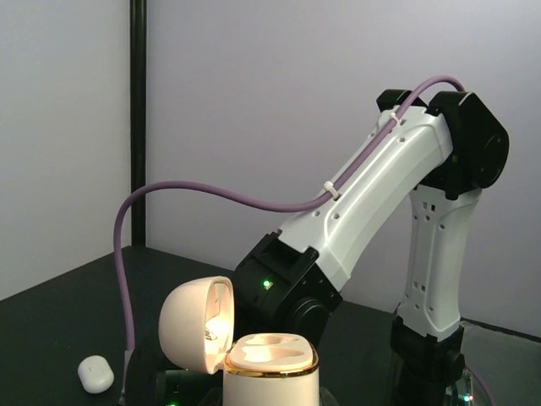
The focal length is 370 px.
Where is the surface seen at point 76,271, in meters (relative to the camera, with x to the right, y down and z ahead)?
(-0.442, 0.155, 0.832)

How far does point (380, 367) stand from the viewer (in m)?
0.614

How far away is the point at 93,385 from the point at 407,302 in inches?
17.19

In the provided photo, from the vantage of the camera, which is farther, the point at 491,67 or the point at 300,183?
the point at 300,183

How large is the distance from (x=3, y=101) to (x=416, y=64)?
2.510 ft

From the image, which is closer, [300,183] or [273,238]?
[273,238]

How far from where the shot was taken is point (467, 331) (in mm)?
735

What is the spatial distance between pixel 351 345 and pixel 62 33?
82.8 centimetres

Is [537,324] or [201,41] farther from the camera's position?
[201,41]

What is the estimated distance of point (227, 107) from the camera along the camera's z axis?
0.875 m

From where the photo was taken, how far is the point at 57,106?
0.755m

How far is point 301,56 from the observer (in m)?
0.784

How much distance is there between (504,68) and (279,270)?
0.626 metres

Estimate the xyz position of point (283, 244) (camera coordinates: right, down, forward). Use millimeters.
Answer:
(11, 34, 303)

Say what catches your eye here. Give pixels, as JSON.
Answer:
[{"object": "case", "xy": [271, 375]}]

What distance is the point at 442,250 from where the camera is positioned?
0.410m

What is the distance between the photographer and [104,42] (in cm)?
83.5

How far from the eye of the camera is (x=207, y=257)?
0.983m
